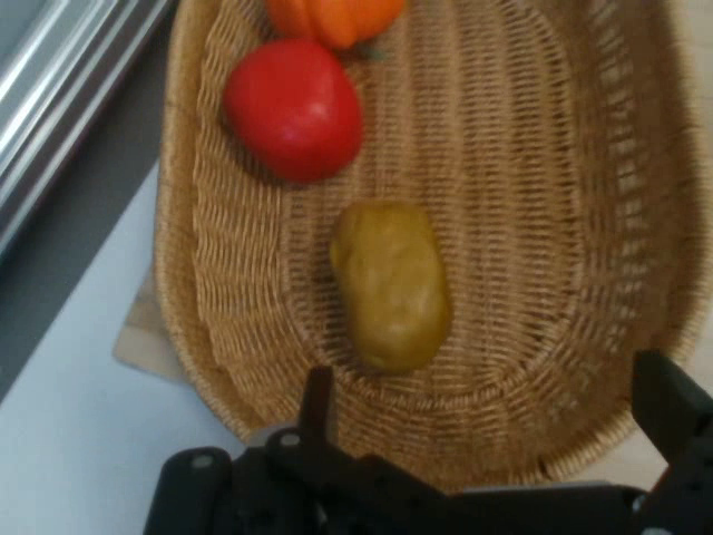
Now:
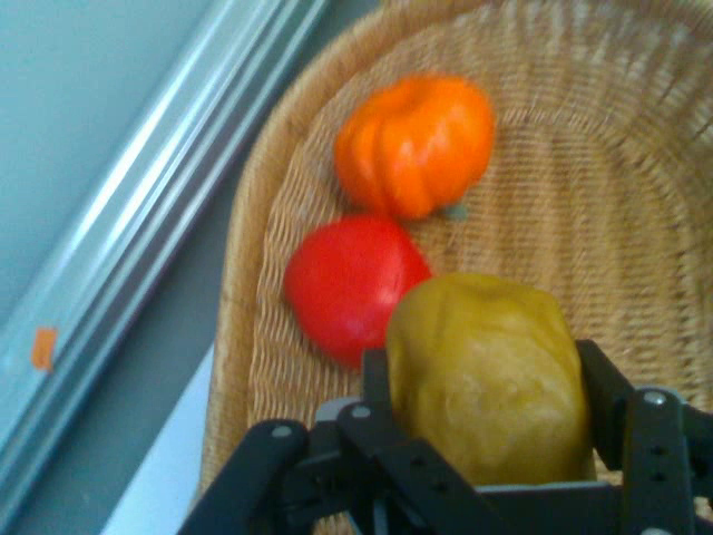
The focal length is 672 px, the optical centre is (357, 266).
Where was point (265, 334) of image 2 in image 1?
[205, 146]
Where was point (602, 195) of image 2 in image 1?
[498, 37]
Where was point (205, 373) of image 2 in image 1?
[142, 204]
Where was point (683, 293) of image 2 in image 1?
[562, 113]
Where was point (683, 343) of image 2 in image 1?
[560, 154]
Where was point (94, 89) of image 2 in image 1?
out of view
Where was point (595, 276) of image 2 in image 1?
[492, 104]
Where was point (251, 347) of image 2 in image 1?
[193, 155]
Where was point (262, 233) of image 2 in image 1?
[200, 57]
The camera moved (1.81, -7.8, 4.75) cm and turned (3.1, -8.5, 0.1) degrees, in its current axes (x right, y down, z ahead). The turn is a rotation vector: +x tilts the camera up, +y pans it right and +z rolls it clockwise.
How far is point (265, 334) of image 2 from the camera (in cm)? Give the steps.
In image 1: (205, 146)
Lens distortion: small
Without the rotation = (205, 146) rotated by (-3.1, 8.5, -0.1) degrees = (308, 186)
Parallax in y = 186 - 334 = -148 px
Pixels from centre = 186 - 266 = -80 px
Depth = (focal length * move down - pixels from centre * move ahead) / parallax = (672 * (-7.8) - (-80) * 4.75) / (-148) = (-5241.6 - (-380)) / (-148) = -4861.6 / (-148) = 32.8 cm
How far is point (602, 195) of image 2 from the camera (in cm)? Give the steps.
In image 1: (498, 37)
Lens distortion: small
Without the rotation = (498, 37) rotated by (-3.1, 8.5, -0.1) degrees = (602, 68)
Parallax in y = 68 - 195 = -127 px
Pixels from centre = 68 - 266 = -198 px
Depth = (focal length * move down - pixels from centre * move ahead) / parallax = (672 * (-7.8) - (-198) * 4.75) / (-127) = (-5241.6 - (-940.5)) / (-127) = -4301.1 / (-127) = 33.9 cm
